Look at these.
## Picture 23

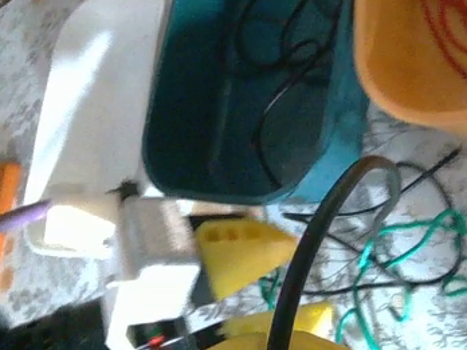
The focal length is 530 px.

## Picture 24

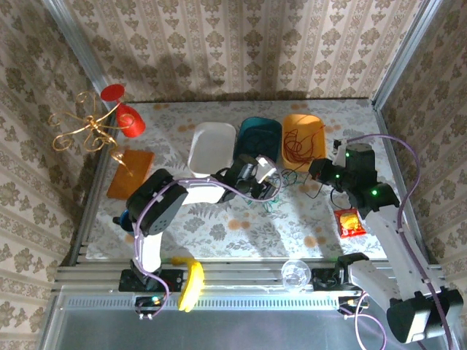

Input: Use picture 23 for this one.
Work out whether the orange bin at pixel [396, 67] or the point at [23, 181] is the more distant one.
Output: the point at [23, 181]
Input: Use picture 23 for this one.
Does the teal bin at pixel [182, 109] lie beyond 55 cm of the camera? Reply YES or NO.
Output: NO
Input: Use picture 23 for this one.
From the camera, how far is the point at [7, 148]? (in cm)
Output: 69.5 cm
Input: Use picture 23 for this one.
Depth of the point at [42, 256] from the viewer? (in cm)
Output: 57.6 cm
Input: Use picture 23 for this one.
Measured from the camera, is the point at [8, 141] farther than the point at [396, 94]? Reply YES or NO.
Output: YES
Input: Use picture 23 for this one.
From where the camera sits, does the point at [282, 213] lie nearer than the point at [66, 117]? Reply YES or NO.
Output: YES
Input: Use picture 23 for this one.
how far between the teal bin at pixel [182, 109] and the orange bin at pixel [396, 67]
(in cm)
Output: 17.6 cm
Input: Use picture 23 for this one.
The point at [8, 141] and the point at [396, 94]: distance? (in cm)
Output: 56.9 cm
